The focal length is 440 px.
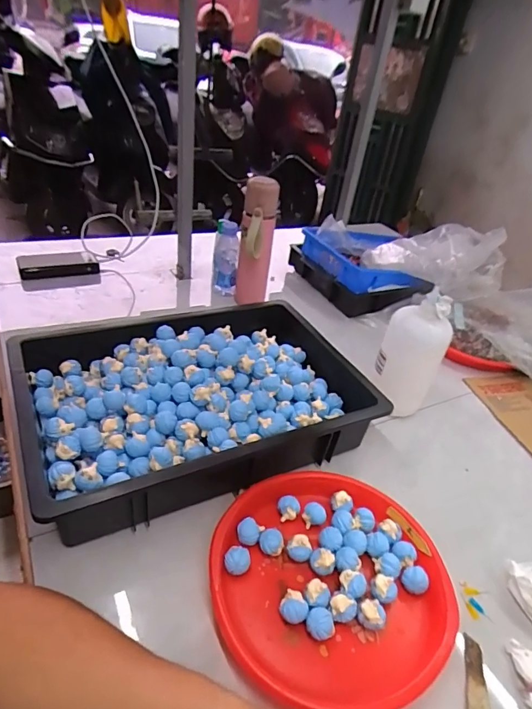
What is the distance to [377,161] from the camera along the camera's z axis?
244.0 centimetres

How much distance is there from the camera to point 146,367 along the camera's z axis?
0.607 metres

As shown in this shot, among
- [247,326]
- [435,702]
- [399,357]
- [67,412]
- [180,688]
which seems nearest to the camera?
[180,688]

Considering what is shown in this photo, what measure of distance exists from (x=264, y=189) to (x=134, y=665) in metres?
0.728

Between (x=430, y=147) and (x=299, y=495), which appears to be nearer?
(x=299, y=495)

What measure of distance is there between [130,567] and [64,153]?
2.268m

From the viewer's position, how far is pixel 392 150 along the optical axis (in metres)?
2.360

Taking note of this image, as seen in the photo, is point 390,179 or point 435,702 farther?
point 390,179

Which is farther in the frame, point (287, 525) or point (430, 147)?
point (430, 147)

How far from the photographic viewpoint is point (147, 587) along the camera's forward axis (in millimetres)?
466

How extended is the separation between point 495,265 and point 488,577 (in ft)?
2.524

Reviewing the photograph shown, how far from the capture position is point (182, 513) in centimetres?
52.0

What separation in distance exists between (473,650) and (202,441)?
0.365 m

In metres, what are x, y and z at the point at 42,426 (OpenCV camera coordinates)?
(-0.285, 0.092, 0.557)

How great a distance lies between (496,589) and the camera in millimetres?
490

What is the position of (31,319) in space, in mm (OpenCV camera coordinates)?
(-414, -61, 779)

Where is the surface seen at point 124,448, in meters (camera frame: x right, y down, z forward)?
(-0.168, 0.112, 0.518)

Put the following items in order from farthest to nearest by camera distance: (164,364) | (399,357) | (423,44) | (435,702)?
1. (423,44)
2. (399,357)
3. (164,364)
4. (435,702)

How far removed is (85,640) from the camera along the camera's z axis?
0.339 m

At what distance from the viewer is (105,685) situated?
32.1 cm

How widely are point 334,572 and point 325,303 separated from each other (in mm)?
633

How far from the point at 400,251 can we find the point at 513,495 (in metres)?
0.568

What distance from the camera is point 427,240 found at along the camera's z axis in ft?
3.516
